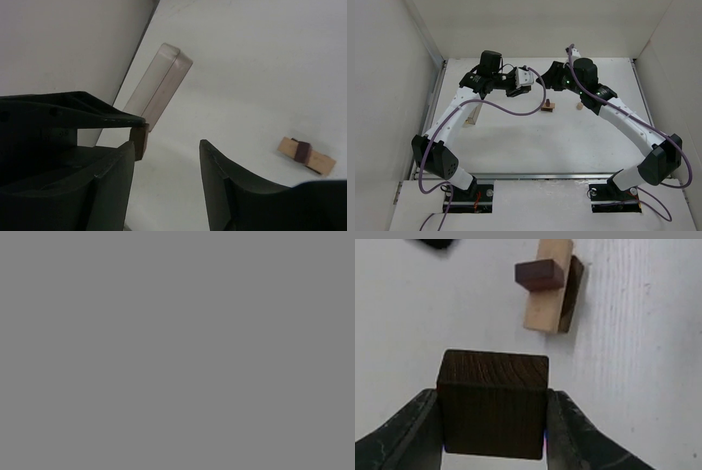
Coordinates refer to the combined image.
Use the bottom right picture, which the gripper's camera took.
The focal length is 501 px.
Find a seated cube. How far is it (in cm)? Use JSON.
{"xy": [538, 274], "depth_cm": 35.9}
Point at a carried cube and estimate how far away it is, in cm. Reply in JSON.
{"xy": [493, 401], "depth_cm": 13.5}
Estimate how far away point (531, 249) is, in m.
0.44
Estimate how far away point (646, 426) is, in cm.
38.6
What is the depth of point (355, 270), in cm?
51.3
